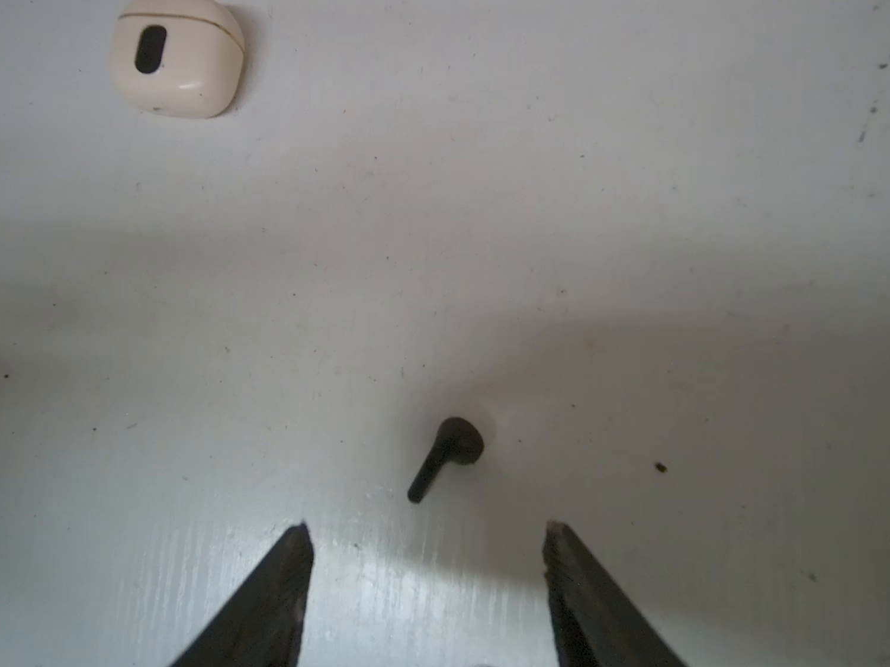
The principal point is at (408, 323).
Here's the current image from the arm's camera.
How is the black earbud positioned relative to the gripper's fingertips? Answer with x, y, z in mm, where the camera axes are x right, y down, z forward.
(8, -7, 42)
